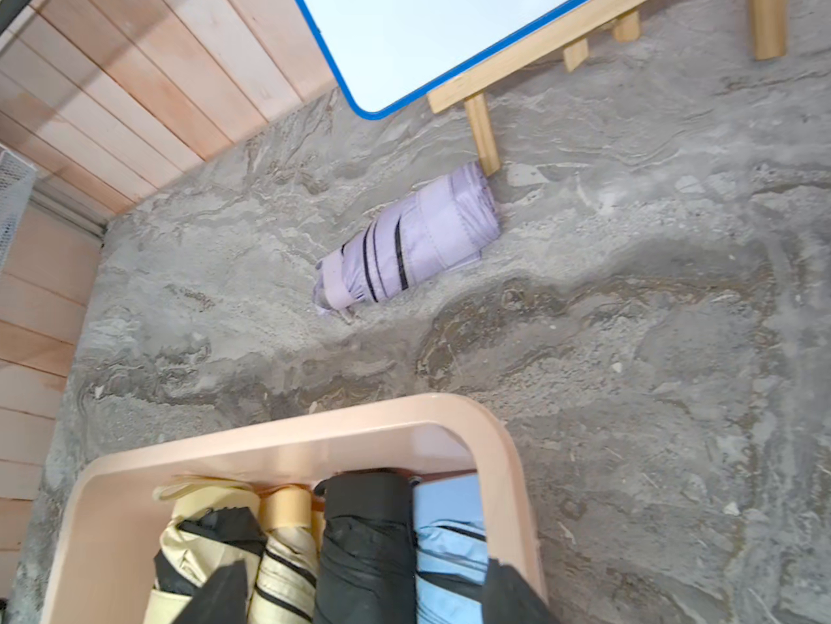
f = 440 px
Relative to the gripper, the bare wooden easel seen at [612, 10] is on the right.
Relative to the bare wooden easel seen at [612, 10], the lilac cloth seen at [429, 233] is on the left in the image.
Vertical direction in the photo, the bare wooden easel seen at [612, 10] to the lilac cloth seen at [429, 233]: down.
